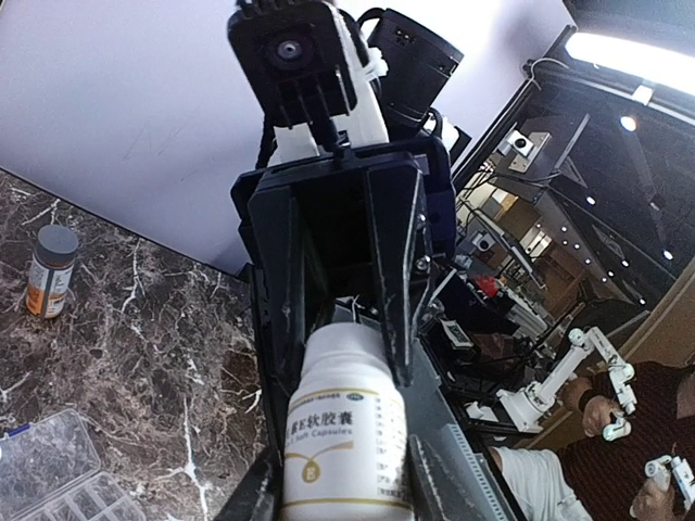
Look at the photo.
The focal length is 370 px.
viewer distance to the point at (615, 284) (millimeters)	4254
the orange bottle near (51, 271) z distance from camera (millimeters)	324
nearest pick (the point at (57, 493), the point at (49, 249))	point at (57, 493)
depth to the point at (49, 320) (millimeters)	358
the point at (112, 464) distance from lens (millimeters)	289
the point at (313, 218) depth estimate (millimeters)	158
camera depth of the point at (292, 27) (millimeters)	100
distance from the point at (313, 218) to the orange bottle near (51, 271) (millimeters)	346
